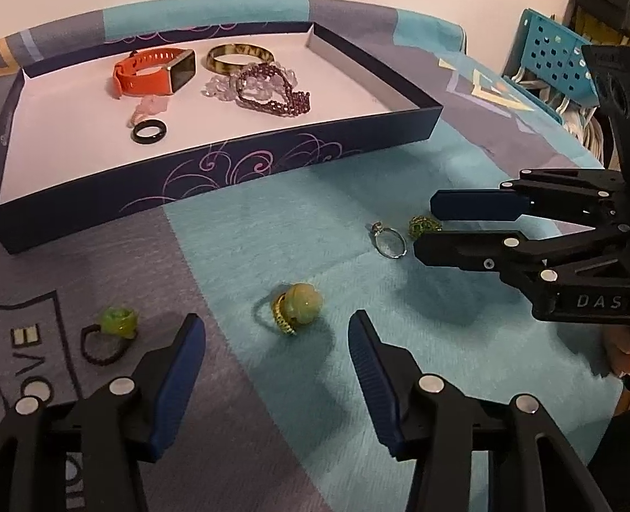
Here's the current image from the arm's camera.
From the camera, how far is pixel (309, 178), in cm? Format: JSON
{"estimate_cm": 19.3}
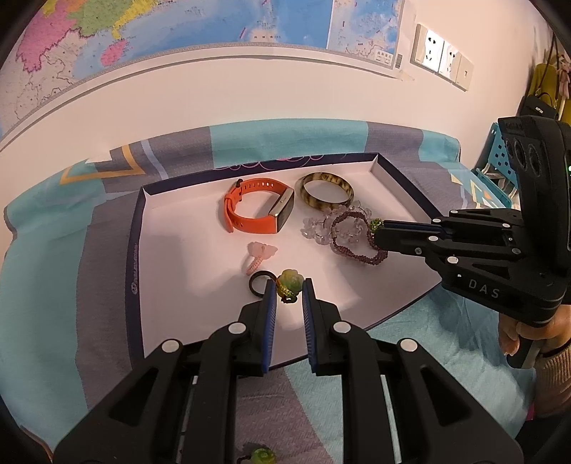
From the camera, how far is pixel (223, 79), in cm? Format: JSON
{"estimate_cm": 21.8}
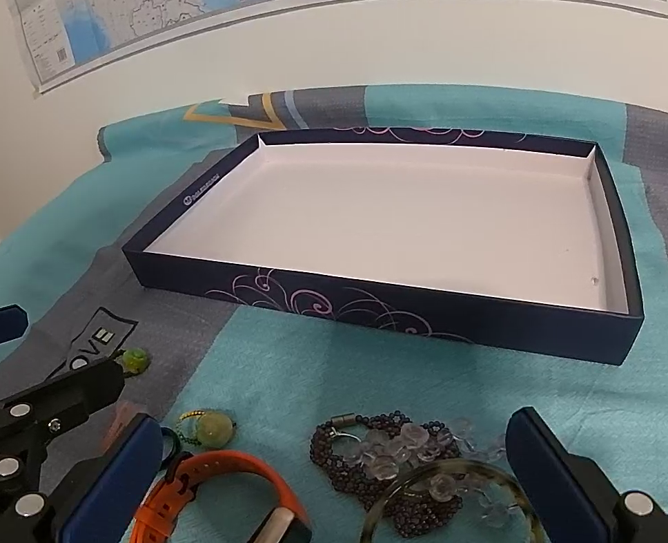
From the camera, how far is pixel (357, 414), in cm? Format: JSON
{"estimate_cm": 17.0}
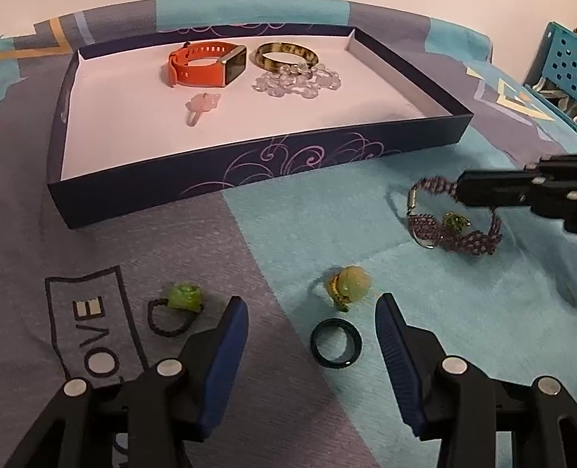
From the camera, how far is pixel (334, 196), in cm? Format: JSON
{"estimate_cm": 18.9}
